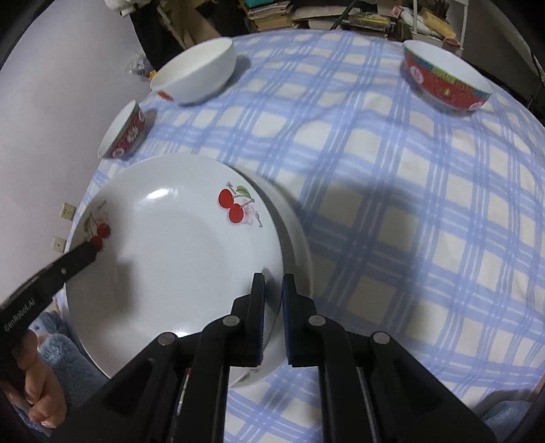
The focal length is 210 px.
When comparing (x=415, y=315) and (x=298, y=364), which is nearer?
(x=298, y=364)

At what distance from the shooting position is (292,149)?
0.182 m

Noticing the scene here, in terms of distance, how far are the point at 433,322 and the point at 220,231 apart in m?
0.177

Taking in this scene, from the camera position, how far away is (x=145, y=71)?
720 mm

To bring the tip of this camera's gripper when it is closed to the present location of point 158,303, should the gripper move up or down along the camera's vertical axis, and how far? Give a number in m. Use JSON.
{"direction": "down", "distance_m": 0.028}

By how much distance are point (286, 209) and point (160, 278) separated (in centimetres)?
11.8

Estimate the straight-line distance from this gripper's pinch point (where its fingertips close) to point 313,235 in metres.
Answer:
0.050

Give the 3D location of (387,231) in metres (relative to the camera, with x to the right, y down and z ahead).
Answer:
(0.087, 0.004, 0.141)

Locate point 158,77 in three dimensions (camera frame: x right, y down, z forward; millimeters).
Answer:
(-179, -235, 234)

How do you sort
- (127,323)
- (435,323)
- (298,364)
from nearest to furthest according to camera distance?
(298,364)
(435,323)
(127,323)

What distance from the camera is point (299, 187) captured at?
6.71 inches

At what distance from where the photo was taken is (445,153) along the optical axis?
13.5cm

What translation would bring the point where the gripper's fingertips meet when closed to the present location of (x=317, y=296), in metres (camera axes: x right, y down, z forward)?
(0.032, 0.015, 0.016)

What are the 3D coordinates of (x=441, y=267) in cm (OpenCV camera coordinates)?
(12.9, 3.1, 11.9)

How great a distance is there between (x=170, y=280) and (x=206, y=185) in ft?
0.269

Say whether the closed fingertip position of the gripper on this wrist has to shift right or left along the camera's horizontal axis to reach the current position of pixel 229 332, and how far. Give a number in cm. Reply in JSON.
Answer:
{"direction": "left", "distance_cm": 1.7}

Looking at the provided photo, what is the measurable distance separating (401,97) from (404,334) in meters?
0.221

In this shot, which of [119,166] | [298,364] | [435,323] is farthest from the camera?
[119,166]

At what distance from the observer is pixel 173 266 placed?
0.511ft

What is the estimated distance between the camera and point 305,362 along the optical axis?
2.49 inches

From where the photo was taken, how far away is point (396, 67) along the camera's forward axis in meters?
0.174

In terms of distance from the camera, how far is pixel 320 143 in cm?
17.4

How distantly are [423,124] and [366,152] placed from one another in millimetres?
78

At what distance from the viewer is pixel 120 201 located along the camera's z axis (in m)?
0.154

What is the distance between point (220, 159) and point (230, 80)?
15.7 cm

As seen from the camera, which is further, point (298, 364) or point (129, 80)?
point (129, 80)

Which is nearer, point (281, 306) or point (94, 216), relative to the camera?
point (281, 306)
